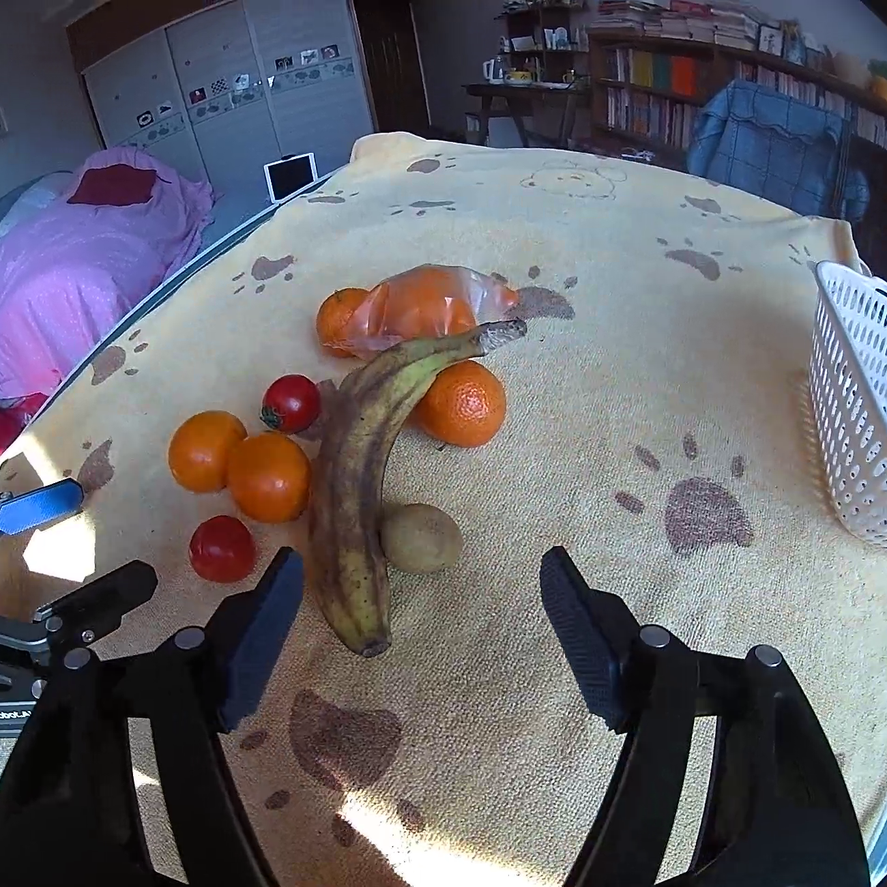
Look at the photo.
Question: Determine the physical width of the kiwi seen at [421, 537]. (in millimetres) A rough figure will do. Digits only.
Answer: 30

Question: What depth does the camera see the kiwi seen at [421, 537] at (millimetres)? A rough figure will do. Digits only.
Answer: 145

